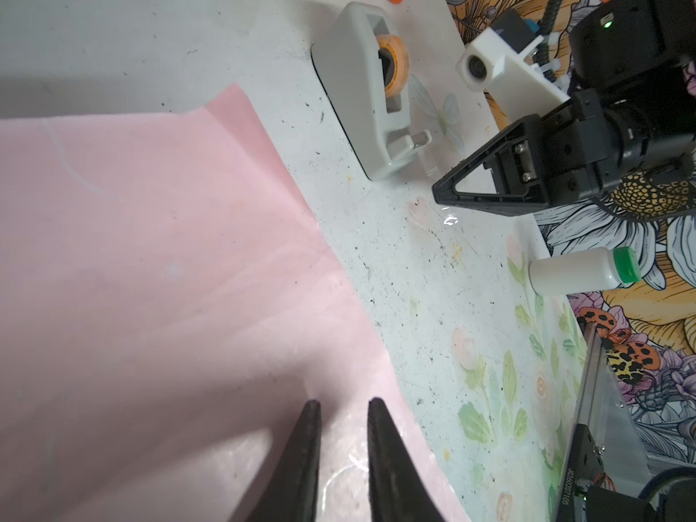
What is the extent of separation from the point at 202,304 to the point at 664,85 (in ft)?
1.156

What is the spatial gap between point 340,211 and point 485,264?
0.214m

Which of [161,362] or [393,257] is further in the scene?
[393,257]

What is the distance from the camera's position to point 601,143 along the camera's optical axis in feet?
0.623

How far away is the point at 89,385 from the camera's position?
0.223ft

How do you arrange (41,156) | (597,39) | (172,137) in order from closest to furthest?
1. (41,156)
2. (172,137)
3. (597,39)

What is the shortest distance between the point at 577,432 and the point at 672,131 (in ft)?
1.199

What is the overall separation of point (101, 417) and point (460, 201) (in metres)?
0.231

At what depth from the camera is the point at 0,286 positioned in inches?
2.44

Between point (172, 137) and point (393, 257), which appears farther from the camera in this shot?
point (393, 257)

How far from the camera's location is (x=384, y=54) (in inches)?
8.50

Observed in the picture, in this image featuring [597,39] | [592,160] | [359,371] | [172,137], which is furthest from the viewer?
[597,39]

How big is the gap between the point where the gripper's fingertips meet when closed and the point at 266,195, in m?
0.075

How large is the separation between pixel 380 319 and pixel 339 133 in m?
0.144

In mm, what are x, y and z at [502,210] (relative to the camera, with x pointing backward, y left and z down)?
(-236, -124, -39)

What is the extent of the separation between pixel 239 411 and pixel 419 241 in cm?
22.6

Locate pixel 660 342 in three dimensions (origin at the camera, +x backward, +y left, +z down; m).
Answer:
(-0.504, -0.528, 0.128)

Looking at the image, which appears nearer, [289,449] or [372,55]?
[289,449]

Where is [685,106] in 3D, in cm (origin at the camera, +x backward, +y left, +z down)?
(-22.1, -25.6, -10.9)

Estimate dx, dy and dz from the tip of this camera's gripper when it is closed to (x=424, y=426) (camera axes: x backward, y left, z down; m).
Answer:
(-0.141, -0.062, 0.074)

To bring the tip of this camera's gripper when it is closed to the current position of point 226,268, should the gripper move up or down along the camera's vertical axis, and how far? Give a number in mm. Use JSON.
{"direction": "up", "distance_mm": 46}

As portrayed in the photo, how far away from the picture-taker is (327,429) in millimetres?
96

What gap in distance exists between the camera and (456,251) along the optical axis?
1.039 feet

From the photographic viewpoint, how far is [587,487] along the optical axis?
344mm

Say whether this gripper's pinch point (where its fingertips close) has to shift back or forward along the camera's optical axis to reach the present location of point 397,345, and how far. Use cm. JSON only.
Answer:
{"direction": "forward", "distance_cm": 13.9}

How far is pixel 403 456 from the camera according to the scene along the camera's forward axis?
71mm

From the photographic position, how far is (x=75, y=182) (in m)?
0.070
